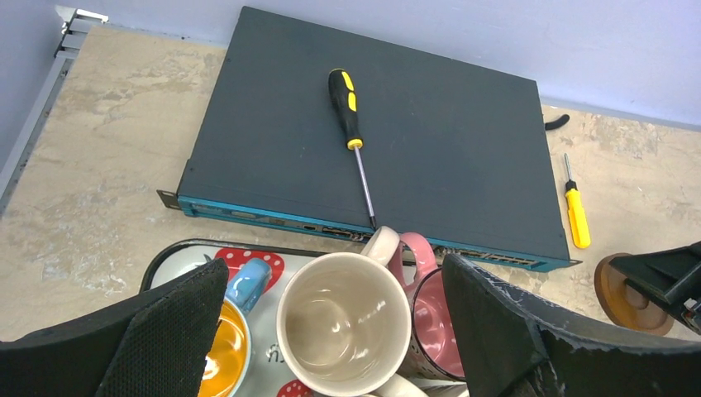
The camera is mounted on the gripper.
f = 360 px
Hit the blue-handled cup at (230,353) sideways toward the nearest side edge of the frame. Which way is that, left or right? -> Left
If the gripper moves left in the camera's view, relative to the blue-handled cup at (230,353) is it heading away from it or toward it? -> Toward it
